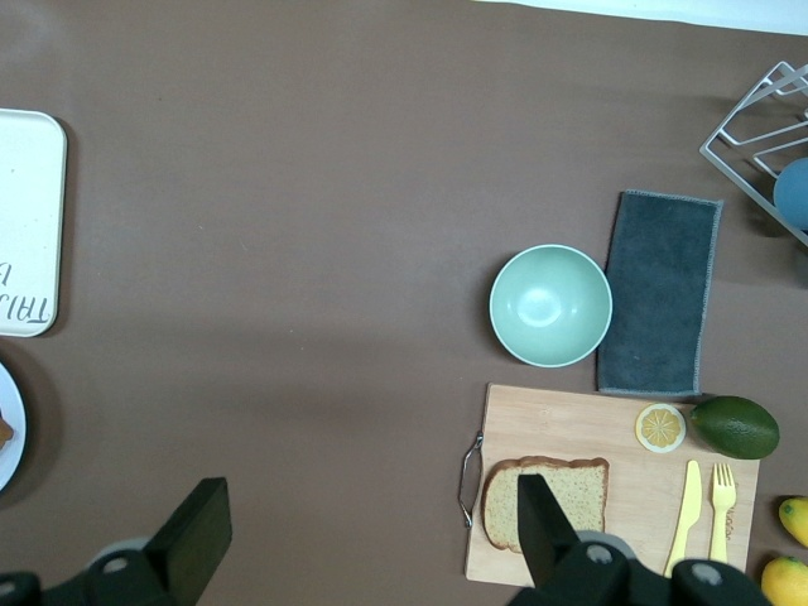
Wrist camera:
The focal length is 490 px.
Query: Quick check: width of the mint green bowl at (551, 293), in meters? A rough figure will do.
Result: 0.13 m
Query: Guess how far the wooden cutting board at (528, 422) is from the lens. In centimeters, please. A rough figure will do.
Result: 57 cm
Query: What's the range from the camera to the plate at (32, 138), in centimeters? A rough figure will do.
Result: 57 cm
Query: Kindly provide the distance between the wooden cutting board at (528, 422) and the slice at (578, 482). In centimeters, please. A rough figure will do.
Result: 9 cm
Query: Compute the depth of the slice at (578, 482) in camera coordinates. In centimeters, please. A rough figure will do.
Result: 57 cm
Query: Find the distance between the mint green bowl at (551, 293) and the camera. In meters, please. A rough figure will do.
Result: 0.57 m
